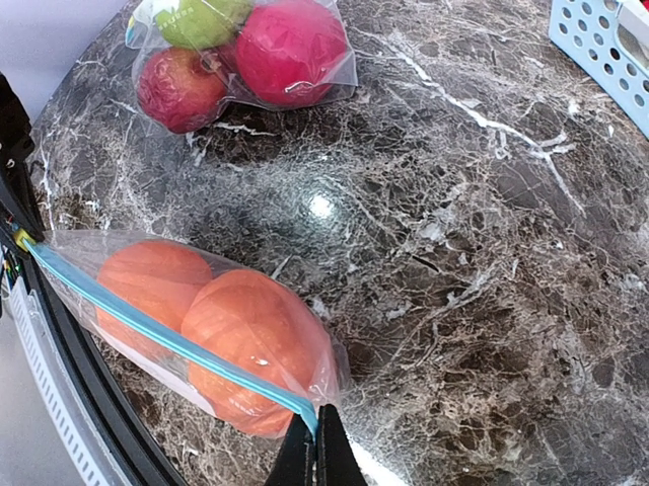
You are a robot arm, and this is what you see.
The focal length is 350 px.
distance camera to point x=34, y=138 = 0.453 meters
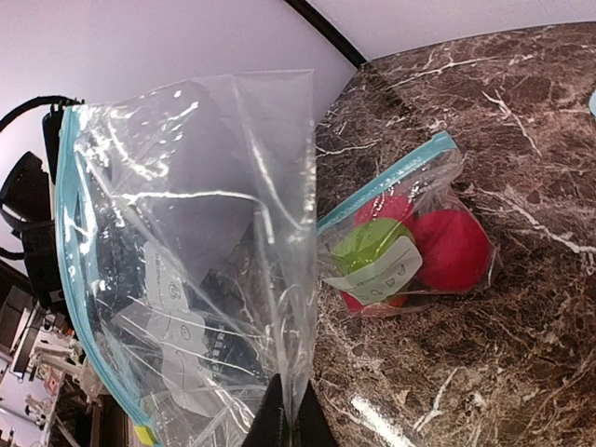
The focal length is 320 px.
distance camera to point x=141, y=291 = 0.133 meters
